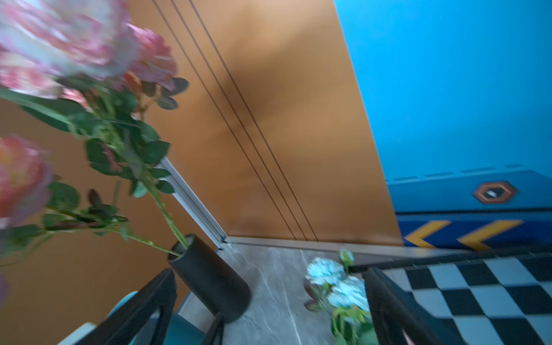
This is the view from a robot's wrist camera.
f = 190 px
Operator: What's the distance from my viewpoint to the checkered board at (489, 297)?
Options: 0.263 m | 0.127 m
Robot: 0.263 m
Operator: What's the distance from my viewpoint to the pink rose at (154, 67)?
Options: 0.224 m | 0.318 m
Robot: 0.224 m
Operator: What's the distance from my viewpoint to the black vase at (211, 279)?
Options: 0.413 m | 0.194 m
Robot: 0.413 m
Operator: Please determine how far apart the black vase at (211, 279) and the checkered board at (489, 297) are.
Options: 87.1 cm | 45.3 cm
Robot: 45.3 cm
